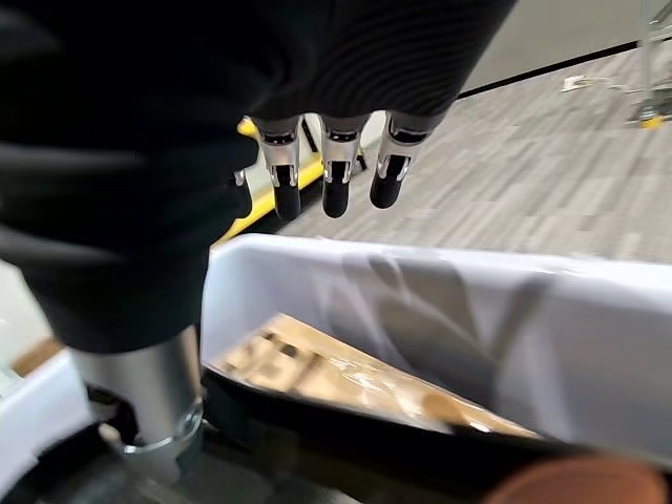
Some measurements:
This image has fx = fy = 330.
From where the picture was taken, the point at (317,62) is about 6 cm away.
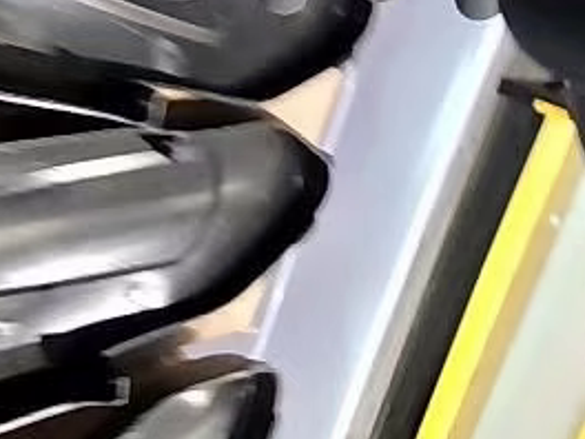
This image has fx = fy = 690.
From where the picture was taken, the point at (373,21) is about 41 cm away.
